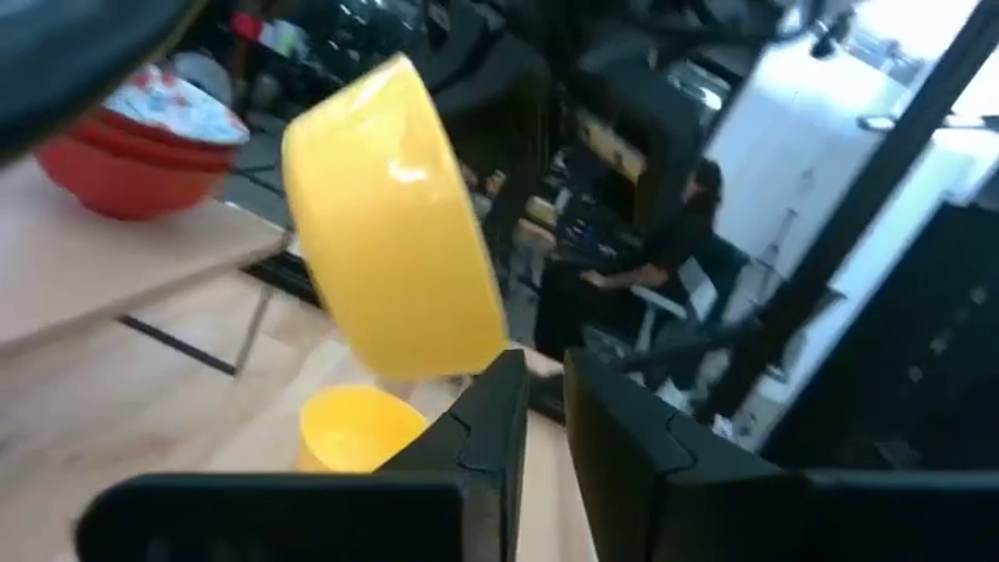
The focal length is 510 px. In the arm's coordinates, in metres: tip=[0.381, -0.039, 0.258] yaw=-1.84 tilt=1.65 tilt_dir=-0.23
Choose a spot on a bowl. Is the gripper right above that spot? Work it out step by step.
Bowl: pixel (130, 189)
Spot straight below the gripper: below the picture
Error right in the picture ≈ -0.218 m
Error up in the picture ≈ 0.194 m
Picture right, in the arm's axes = (cos(yaw), sin(yaw)) = (cos(-1.84), sin(-1.84)) = (-0.266, -0.964)
Picture up, in the arm's axes = (-sin(yaw), cos(yaw)) = (0.964, -0.266)
Move = error right × picture right + error up × picture up = -0.218 × (-0.266, -0.964) + 0.194 × (0.964, -0.266) = (0.245, 0.159) m
New position = tip + move = (0.381, -0.039) + (0.245, 0.159) = (0.626, 0.120) m
Length of the move = √(0.245² + 0.159²) = 0.292 m
Lined up (within 0.02 m)? 0.292 ≥ 0.02, so no
